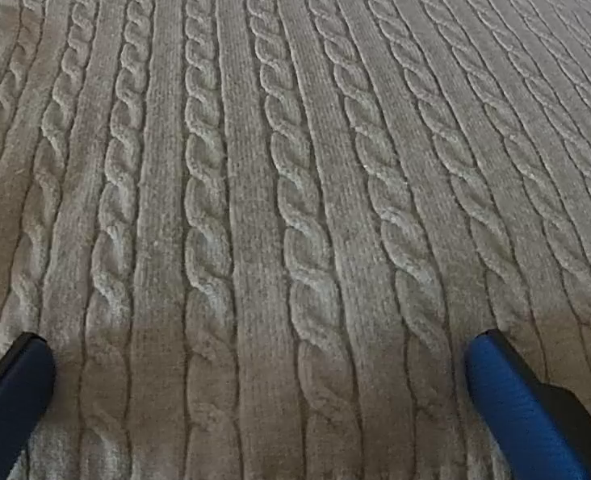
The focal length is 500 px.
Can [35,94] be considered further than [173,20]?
No

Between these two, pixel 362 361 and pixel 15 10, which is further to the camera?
pixel 15 10

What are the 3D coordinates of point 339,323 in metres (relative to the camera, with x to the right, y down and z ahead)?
(0.010, 0.020, 0.116)

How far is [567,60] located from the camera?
19.5cm

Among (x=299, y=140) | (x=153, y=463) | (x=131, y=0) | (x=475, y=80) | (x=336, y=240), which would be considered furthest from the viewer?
(x=131, y=0)

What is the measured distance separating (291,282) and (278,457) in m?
0.043

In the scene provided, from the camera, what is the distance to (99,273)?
11.8 centimetres

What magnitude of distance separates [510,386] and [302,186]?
7.9 cm

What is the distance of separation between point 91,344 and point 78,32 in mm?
141

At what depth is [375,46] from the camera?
18.3 centimetres

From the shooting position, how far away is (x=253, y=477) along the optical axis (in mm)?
95

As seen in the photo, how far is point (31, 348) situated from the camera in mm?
94

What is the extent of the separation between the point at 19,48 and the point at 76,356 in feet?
0.453

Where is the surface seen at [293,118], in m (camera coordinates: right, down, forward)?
(0.000, -0.039, 0.156)

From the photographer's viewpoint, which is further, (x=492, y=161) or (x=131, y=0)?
(x=131, y=0)

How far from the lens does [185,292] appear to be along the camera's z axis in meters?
0.118

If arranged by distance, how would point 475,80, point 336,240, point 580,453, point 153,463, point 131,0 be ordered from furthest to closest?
point 131,0, point 475,80, point 336,240, point 153,463, point 580,453

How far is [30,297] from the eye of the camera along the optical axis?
0.367 ft

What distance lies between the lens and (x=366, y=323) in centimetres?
11.7

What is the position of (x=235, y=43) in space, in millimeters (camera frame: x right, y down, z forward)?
(-22, -75, 179)

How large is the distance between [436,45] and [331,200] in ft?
0.321

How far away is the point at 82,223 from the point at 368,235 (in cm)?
7.7

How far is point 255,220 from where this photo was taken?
0.133 metres
